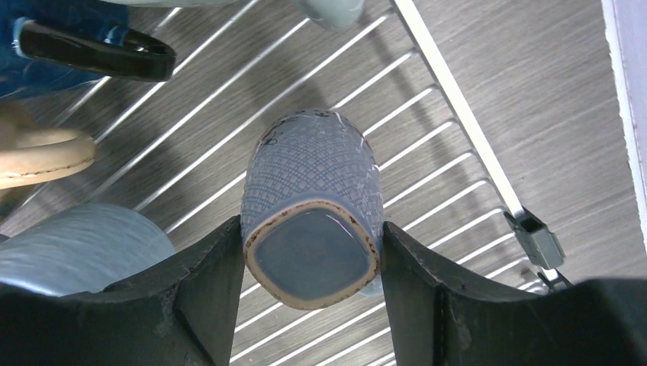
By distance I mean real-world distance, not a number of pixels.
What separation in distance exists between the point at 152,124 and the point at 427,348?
23.1 centimetres

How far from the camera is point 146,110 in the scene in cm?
23.3

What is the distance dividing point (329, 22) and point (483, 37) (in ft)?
0.492

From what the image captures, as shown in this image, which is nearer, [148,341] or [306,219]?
[148,341]

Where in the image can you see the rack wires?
(449, 164)

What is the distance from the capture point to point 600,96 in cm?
23.6

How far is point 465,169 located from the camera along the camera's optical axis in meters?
0.256

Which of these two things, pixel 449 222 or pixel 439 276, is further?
pixel 449 222

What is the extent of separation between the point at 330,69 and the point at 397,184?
0.329 feet

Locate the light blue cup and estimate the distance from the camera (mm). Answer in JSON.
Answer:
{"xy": [76, 248], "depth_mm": 159}

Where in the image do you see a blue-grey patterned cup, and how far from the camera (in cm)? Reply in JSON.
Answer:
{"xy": [313, 191], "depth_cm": 11.3}

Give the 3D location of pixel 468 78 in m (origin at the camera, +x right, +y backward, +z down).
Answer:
(0.104, -0.229, -0.076)

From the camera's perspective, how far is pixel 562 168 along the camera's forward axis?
0.257m

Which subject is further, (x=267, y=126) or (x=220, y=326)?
(x=267, y=126)

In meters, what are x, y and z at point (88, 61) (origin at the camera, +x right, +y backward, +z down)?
(-0.089, -0.126, -0.049)

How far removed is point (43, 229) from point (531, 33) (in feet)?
1.029

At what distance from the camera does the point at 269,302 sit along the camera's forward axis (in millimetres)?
300

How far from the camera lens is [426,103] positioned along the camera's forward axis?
0.236 meters

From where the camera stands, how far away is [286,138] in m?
0.139

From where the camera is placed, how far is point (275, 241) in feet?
0.374
